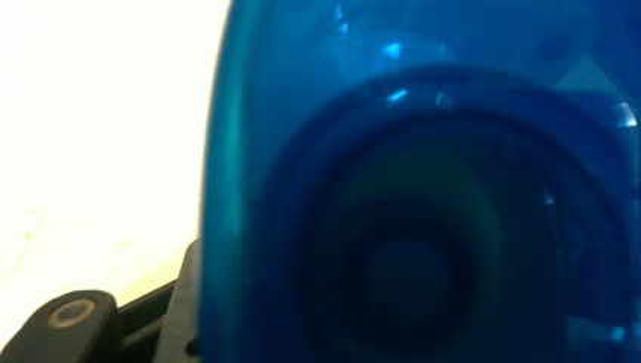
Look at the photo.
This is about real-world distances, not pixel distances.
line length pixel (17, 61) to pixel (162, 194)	12.9 cm
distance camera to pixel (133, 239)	19.6 cm
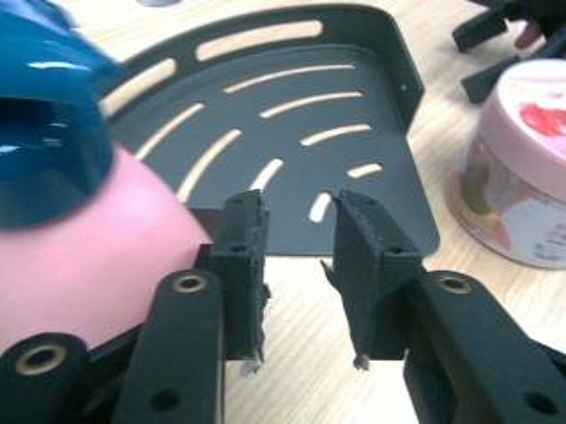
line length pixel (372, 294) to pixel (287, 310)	11.5 cm
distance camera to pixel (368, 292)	8.3 cm
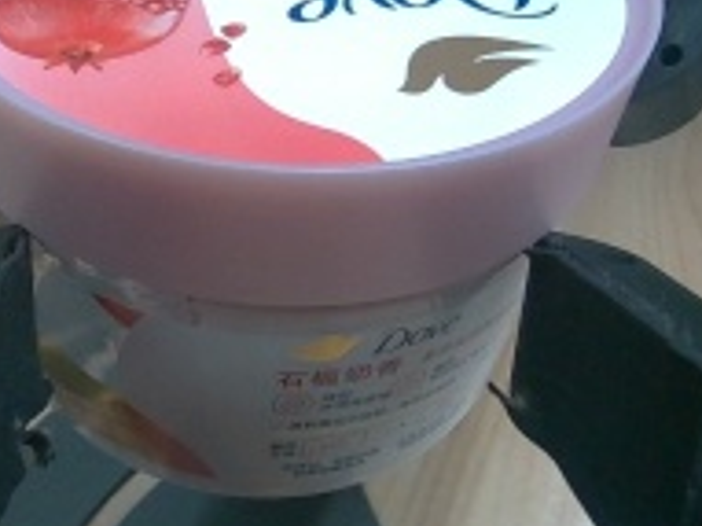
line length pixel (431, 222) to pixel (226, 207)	1.9 cm
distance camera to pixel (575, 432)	8.4 cm
